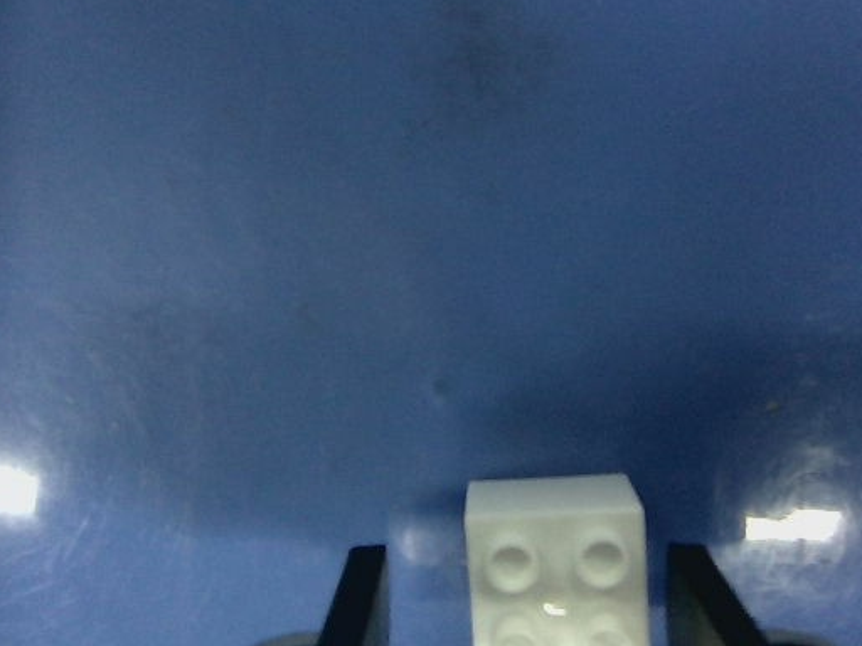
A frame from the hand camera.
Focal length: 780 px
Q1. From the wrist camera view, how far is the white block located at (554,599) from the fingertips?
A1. Distance is 2 cm.

